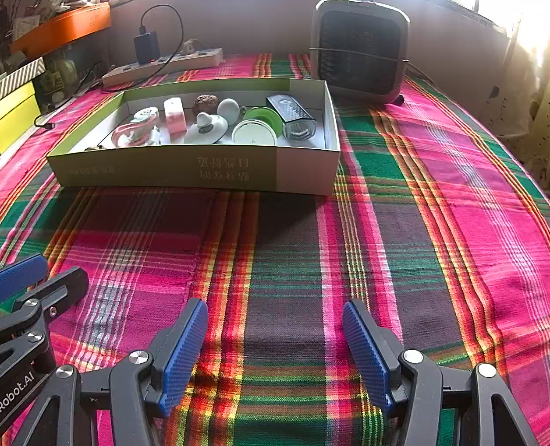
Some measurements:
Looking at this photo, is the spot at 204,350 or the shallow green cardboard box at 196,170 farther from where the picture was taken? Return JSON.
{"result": "shallow green cardboard box at 196,170"}
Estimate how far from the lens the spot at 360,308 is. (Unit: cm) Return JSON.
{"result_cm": 10.3}
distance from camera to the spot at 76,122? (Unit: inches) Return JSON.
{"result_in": 12.0}
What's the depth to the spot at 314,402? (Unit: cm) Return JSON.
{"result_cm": 9.3}
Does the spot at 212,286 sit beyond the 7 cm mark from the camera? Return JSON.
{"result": true}
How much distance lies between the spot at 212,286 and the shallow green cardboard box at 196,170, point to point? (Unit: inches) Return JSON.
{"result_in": 3.1}
